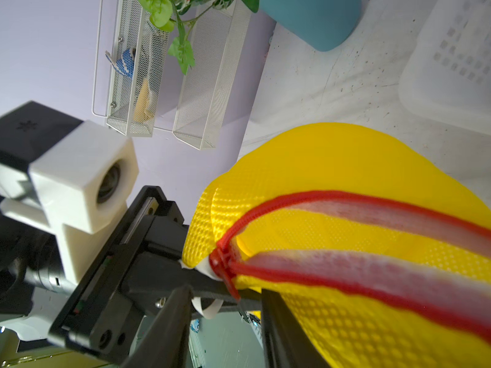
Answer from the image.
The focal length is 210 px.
I need to center on the white perforated basket near (460, 79). Shift left or right?
Right.
Does the end effector need a leftward or rightward shift to align with the blue vase?
Right.
What is the vertical displacement of the blue vase from the gripper axis in the end effector's frame? Report lengths in cm.
Up by 15.9 cm.
